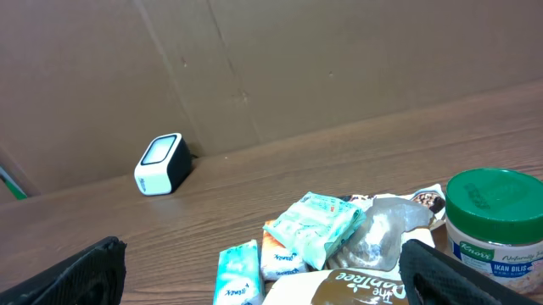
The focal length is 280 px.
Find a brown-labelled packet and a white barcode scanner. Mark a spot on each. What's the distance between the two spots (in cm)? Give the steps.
Brown-labelled packet: pixel (349, 287), depth ≈ 19.8 cm
White barcode scanner: pixel (163, 168), depth ≈ 55.3 cm
Difference across the image ≈ 27.9 cm
Depth difference = 55.3 − 19.8 = 35.5 cm
Total distance = √(difference across the image² + depth difference²) = √(27.9² + 35.5²) = 45.2 cm
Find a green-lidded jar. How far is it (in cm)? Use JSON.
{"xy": [495, 195], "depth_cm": 21.1}
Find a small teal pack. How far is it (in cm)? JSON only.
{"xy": [240, 284], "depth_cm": 28.5}
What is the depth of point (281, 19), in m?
0.528
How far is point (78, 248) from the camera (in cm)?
49.2
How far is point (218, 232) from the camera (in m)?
0.412
